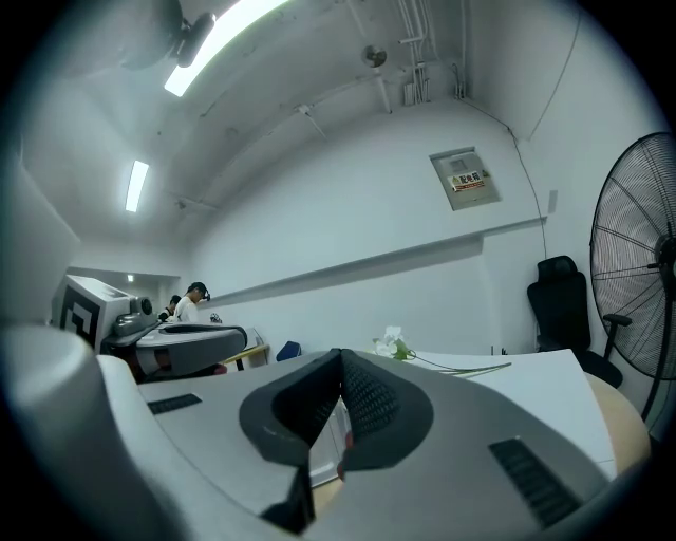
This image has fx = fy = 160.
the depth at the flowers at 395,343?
Approx. 281 mm
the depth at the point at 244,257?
Approx. 1966 mm
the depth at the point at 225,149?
Approx. 1459 mm
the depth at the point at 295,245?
Approx. 1595 mm
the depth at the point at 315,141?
Approx. 1616 mm
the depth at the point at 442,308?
Approx. 1122 mm
